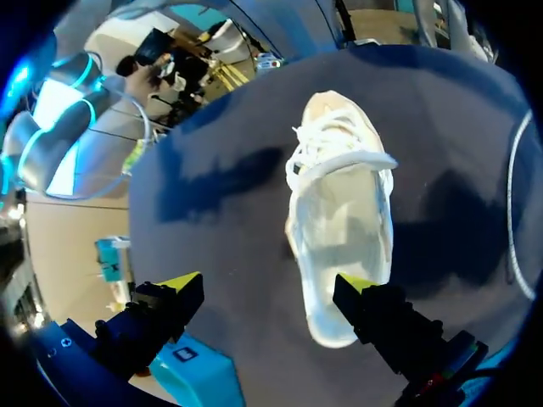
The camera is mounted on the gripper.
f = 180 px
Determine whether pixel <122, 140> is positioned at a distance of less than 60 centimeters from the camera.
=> No
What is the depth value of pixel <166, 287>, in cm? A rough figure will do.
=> Estimated at 8 centimeters.
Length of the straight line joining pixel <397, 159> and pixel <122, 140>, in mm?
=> 2239 millimeters or so.
